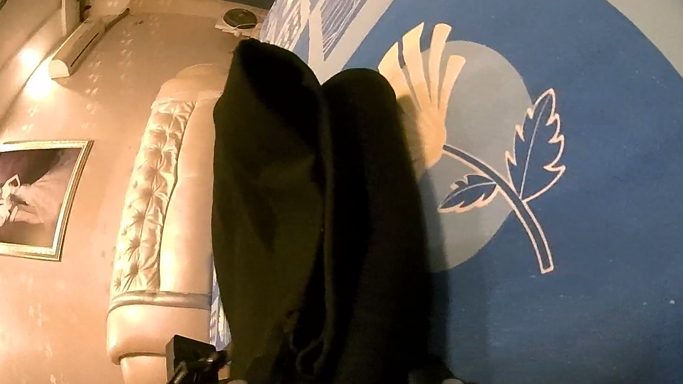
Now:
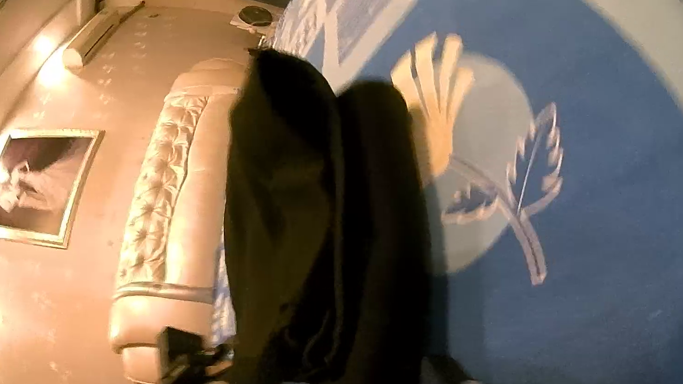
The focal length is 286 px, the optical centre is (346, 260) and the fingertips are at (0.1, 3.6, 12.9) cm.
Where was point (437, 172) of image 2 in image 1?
[431, 163]
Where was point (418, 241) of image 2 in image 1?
[417, 236]
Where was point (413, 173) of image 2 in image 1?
[406, 165]
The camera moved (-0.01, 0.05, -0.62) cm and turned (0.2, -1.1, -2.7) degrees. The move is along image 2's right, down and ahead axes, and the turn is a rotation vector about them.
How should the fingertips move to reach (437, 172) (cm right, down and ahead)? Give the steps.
Same point in image 1: (431, 163)
Lens distortion: small
With the camera's turn undone = (431, 163) rotated by (-0.2, 1.1, 2.7) degrees = (441, 168)
Disparity in x = 441 − 437 = 4 px, too small to triangulate
Depth ≈ 12.6 cm
Right of the camera ≈ 4.3 cm
Down from the camera ≈ -4.1 cm
Offset = (right, down, depth) − fingertips = (4.3, -4.1, 12.6) − (0.1, 3.6, 12.9) = (4.2, -7.7, -0.3) cm
Between the fingers? no
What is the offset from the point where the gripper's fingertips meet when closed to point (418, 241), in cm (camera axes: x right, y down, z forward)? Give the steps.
Same point in image 1: (417, 236)
Lens distortion: small
With the camera's turn undone = (417, 236) rotated by (-0.2, 1.1, 2.7) degrees = (424, 240)
Disparity in x = 424 − 418 = 6 px, too small to triangulate
Depth ≈ 12.1 cm
Right of the camera = (x − centre x) × depth / focal length = (418 − 346) × 12.1 / 286 = 3.0 cm
Down from the camera = (y − centre y) × depth / focal length = (241 − 260) × 12.1 / 286 = -0.8 cm
Offset = (right, down, depth) − fingertips = (3.0, -0.8, 12.1) − (0.1, 3.6, 12.9) = (2.9, -4.4, -0.8) cm
Between the fingers? no
